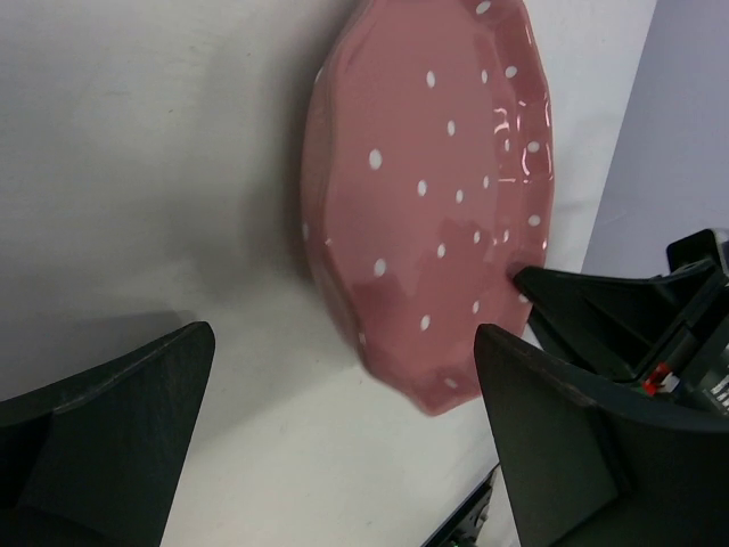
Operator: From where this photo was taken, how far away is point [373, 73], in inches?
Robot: Approx. 6.4 in
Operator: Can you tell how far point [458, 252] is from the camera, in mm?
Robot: Approx. 238 mm
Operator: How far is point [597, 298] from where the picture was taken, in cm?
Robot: Approx. 25.9 cm
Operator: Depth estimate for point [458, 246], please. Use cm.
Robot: Approx. 23.8 cm
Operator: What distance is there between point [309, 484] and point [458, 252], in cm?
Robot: Approx. 14.7 cm
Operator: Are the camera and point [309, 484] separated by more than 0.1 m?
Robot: Yes
